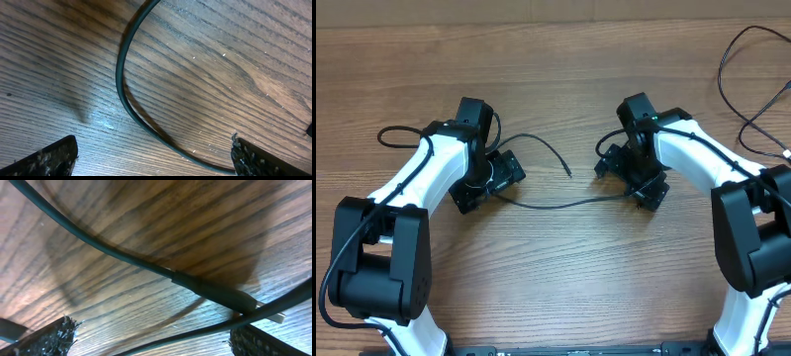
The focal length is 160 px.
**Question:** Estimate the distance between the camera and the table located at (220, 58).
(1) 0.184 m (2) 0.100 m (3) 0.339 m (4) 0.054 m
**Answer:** 2

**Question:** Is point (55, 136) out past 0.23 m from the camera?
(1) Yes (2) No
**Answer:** 2

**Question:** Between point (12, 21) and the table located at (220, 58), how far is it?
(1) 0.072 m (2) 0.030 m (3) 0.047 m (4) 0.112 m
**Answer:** 4

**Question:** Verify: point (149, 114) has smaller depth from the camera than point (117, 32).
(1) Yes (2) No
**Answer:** 2

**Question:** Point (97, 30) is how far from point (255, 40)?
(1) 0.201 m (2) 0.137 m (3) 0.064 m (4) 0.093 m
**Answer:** 4

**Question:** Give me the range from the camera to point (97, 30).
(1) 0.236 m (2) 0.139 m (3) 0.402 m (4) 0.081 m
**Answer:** 4

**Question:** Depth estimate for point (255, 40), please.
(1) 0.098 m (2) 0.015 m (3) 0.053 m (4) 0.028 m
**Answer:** 1

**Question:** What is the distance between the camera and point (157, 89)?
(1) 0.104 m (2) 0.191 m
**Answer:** 1

